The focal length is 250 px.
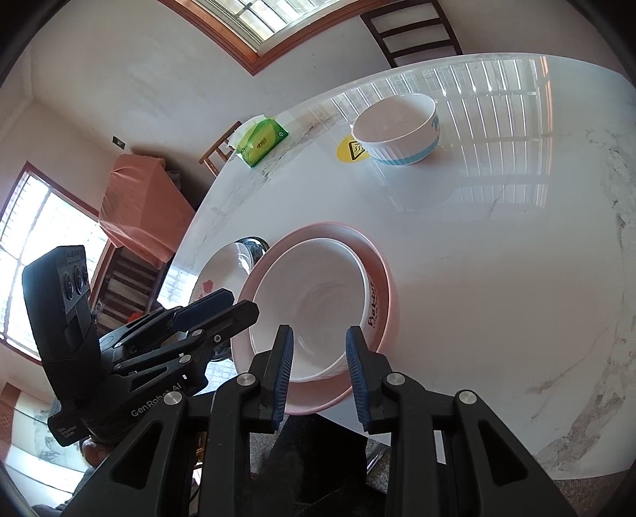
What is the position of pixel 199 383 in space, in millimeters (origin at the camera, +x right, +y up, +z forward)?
(-61, -59, 107)

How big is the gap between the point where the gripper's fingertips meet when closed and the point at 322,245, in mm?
87

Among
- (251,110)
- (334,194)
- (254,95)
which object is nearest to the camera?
(334,194)

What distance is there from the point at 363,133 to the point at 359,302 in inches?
8.67

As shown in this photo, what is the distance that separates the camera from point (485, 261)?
0.178 m

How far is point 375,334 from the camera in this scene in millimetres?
149

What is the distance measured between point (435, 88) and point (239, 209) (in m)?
0.475

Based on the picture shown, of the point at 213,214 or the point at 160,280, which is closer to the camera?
the point at 213,214

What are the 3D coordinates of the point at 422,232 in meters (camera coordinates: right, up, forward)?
(0.107, 0.039, 0.230)

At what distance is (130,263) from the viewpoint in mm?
2221

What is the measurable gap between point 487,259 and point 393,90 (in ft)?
1.351

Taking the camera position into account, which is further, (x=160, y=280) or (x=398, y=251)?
(x=160, y=280)

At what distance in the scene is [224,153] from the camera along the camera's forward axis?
1.482 m

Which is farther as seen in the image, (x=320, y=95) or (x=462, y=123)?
(x=320, y=95)

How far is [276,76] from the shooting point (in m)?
1.002

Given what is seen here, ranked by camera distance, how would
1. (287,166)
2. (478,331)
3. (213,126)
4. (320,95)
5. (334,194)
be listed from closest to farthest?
(478,331), (334,194), (287,166), (320,95), (213,126)

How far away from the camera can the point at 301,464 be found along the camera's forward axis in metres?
0.295

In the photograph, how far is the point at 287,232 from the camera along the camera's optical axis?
362mm

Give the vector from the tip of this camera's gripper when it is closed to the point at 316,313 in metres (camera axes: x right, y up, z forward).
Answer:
(-0.001, -0.004, 0.098)

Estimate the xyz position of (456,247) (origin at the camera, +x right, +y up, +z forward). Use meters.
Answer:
(0.130, 0.021, 0.201)

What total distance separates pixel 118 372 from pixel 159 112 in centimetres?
210.6

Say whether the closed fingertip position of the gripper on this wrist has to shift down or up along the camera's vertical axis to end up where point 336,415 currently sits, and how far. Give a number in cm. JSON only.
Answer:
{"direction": "down", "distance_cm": 9.9}

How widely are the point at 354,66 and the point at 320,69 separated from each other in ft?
0.573

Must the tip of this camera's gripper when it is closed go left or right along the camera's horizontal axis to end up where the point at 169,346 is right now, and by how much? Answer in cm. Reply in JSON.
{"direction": "left", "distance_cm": 8.7}

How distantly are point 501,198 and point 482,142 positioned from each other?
0.095 metres

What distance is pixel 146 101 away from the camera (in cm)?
120.2

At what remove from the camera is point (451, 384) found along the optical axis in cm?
15.6
